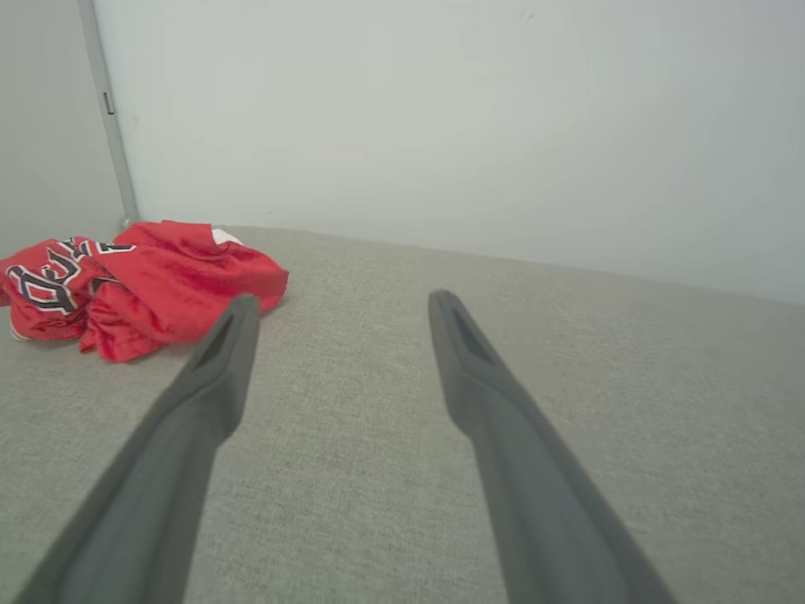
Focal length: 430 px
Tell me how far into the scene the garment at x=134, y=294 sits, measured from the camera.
~28.8 centimeters
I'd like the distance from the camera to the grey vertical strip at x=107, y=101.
~71.4 centimeters
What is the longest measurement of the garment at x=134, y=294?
~19.8 centimeters
